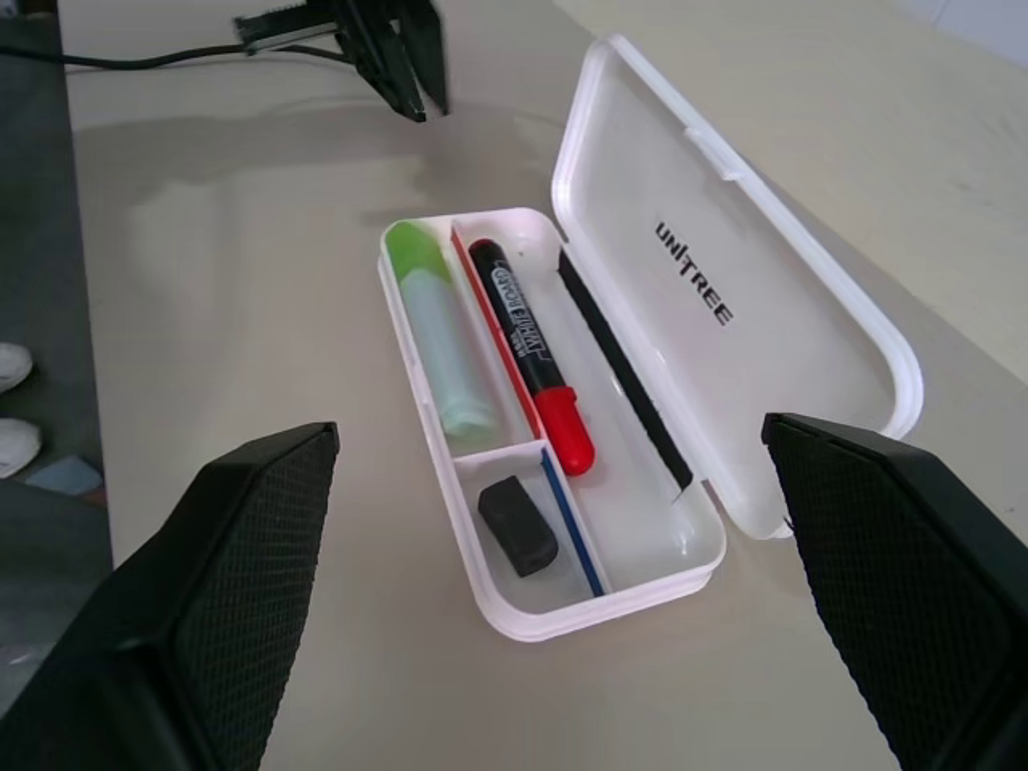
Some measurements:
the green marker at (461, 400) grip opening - 0.024 m
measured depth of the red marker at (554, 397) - 0.258 m
